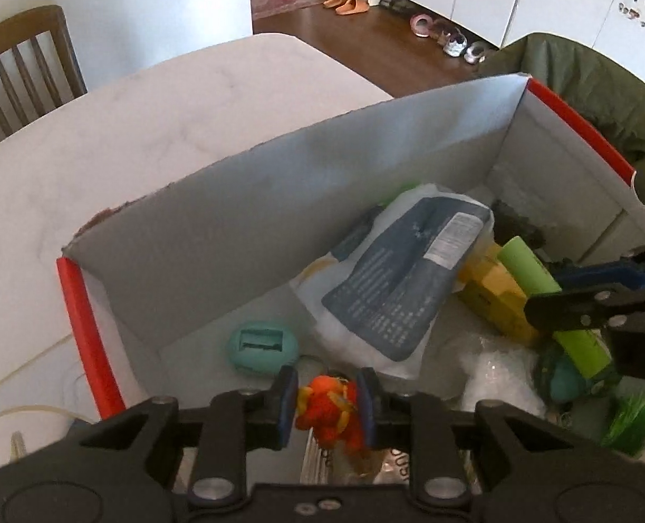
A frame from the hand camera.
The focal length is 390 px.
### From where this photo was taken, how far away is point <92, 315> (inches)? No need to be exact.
5 inches

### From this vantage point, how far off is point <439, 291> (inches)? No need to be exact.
7 inches

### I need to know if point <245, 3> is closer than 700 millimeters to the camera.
no

